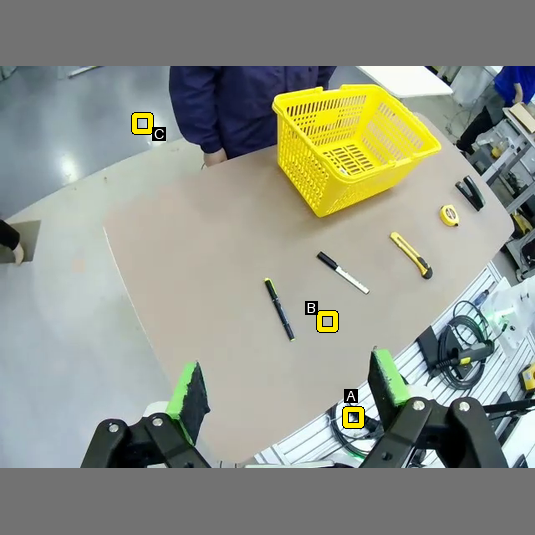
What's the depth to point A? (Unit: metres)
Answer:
0.647 m
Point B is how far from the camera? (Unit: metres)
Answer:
0.592 m
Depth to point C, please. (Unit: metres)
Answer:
1.922 m
